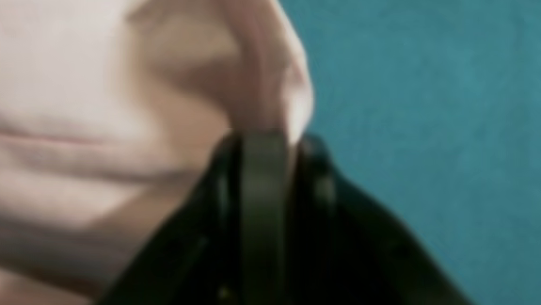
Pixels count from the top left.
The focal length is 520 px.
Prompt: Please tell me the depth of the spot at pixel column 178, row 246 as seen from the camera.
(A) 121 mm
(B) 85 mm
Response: (B)

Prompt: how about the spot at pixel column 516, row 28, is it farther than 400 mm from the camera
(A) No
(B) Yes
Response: (A)

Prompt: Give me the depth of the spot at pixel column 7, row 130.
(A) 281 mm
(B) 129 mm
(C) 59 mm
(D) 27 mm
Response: (B)

